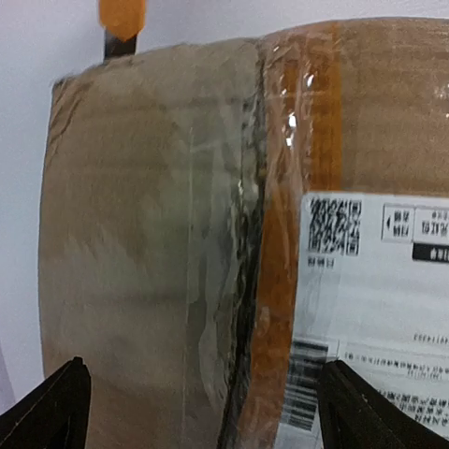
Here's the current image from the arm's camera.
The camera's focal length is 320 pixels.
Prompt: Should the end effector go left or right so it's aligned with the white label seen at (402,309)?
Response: right

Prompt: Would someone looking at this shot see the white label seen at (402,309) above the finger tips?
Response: yes

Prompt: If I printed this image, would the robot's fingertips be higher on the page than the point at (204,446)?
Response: yes

